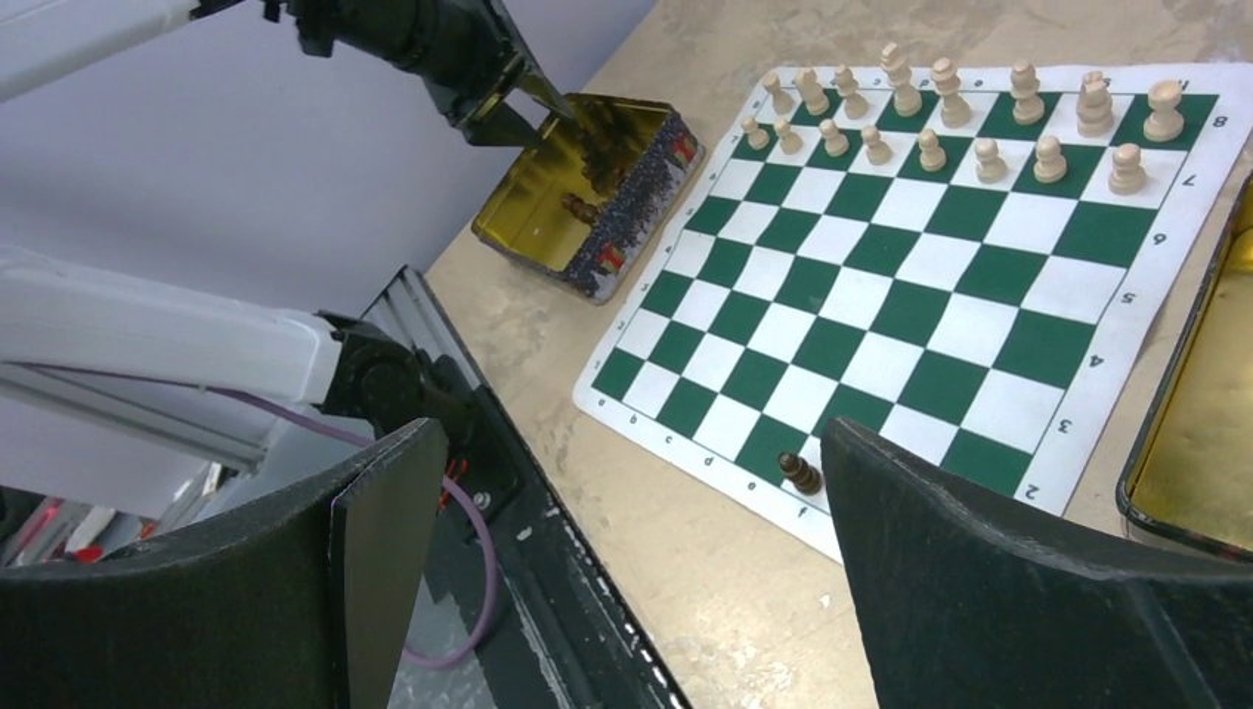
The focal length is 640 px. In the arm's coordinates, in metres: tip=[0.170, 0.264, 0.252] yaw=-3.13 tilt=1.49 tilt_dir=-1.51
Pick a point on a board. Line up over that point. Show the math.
Board: at (906, 299)
Where the gripper would land: (911, 614)
Gap right in the picture: about 0.039 m
Gap up in the picture: about 0.177 m
Picture right, in the arm's axes = (cos(yaw), sin(yaw)) = (cos(-3.13), sin(-3.13)) = (-1.000, -0.012)
Picture up, in the arm's axes = (-sin(yaw), cos(yaw)) = (0.012, -1.000)
Move = gap right * picture right + gap up * picture up = 0.039 * (-1.000, -0.012) + 0.177 * (0.012, -1.000) = (-0.037, -0.177) m
New position = tip + move = (0.170, 0.264) + (-0.037, -0.177) = (0.133, 0.087) m
Distance to move = sqrt((-0.037)^2 + (-0.177)^2) = 0.181 m
Lined up before the move (within 0.02 m)? 0.181 >= 0.02, so no
